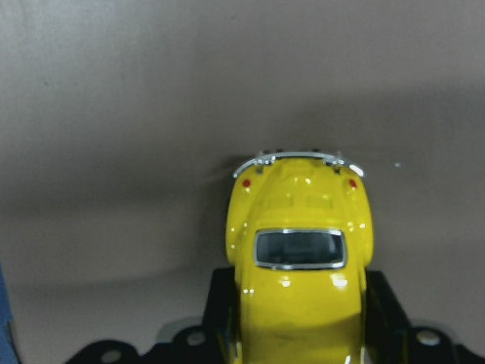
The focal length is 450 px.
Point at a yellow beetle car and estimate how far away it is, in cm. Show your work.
Location: (299, 221)
Edges: (227, 259), (370, 259)
Span in the image = 370 - 227 = 143 px
Actual span ≈ 4.4 cm
Depth = focal length · actual span / span in the image = 450 · 4.4 / 143 = 13.8 cm
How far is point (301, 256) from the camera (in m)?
0.127
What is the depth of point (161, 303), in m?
0.170
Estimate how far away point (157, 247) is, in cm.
16.6
